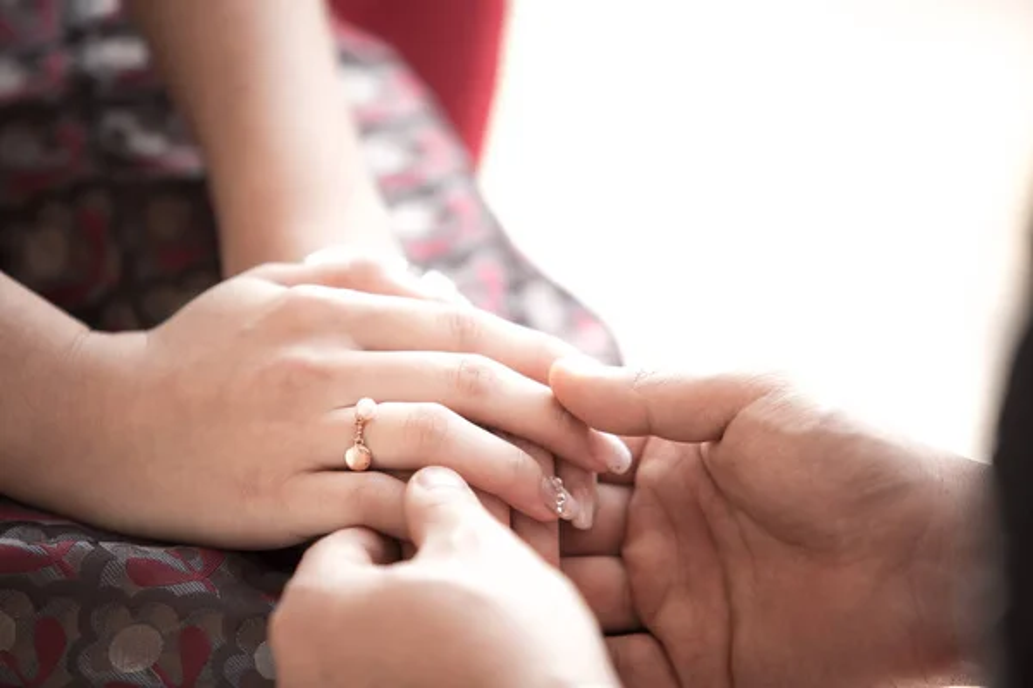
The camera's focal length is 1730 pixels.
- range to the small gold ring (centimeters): 41.7
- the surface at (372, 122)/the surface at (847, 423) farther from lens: surface at (372, 122)
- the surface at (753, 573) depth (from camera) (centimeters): 42.5
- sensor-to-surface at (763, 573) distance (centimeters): 42.3
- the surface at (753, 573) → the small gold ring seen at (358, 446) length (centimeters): 10.2
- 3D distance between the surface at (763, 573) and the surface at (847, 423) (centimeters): 4.5
